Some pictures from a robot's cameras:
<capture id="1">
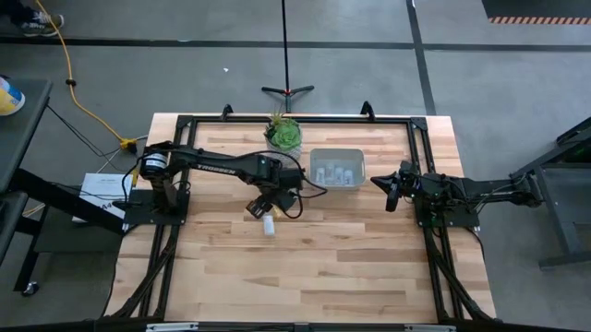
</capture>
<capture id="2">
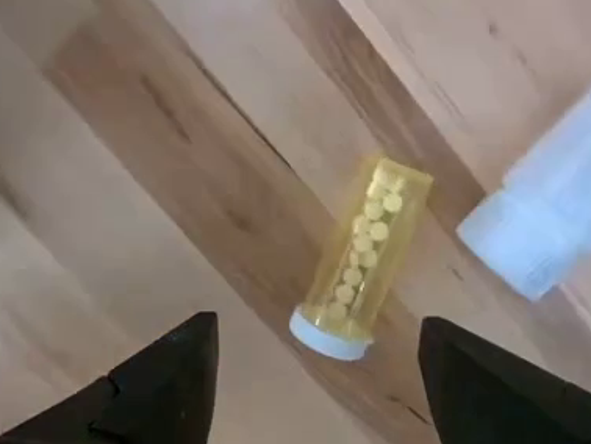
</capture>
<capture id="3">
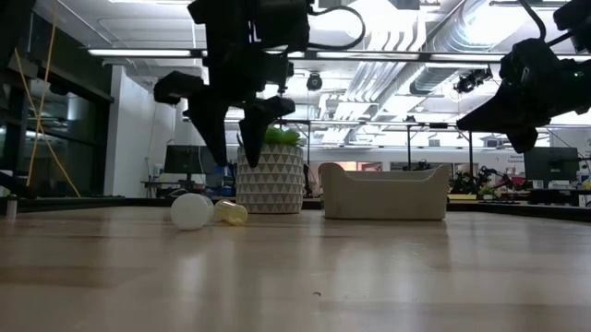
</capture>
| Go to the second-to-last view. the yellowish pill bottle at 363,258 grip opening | 0.03m |
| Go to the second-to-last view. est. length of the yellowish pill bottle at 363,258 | 0.07m |
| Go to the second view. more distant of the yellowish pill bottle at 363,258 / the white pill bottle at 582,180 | The yellowish pill bottle |
